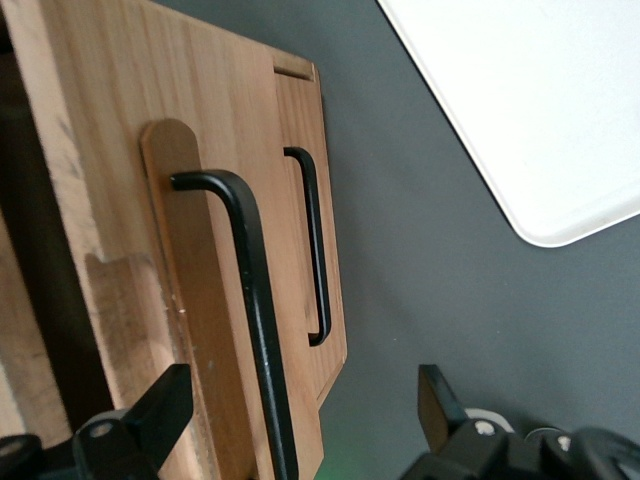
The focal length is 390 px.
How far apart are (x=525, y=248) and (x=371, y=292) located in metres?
0.170

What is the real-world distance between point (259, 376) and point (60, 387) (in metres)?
0.124

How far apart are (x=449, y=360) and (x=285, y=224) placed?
0.916ft

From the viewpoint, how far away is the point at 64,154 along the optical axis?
127mm

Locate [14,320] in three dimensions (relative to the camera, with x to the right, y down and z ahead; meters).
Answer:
(-0.156, 0.040, 0.193)

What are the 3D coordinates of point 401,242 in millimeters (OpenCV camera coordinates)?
(84, 2, 423)

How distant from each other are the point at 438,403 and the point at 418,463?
34 millimetres

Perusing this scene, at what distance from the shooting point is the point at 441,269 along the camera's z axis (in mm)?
415

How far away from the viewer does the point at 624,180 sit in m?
0.331

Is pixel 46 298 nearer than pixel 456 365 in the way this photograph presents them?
Yes

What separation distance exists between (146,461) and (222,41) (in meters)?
0.202

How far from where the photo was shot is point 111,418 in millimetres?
103

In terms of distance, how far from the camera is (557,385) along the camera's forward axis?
1.329 feet

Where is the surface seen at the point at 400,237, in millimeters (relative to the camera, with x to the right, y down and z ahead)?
(83, -3, 422)

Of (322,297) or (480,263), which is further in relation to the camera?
(480,263)

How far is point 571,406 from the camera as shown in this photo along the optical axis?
0.406 metres

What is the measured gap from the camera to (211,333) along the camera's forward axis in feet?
0.593

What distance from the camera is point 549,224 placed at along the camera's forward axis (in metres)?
0.362

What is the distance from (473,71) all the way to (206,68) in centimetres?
25.8

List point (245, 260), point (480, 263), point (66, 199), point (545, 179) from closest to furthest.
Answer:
point (66, 199)
point (245, 260)
point (545, 179)
point (480, 263)

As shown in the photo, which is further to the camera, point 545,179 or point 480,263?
point 480,263

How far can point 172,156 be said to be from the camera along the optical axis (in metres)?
0.161

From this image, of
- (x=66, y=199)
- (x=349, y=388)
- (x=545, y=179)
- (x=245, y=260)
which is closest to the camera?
(x=66, y=199)
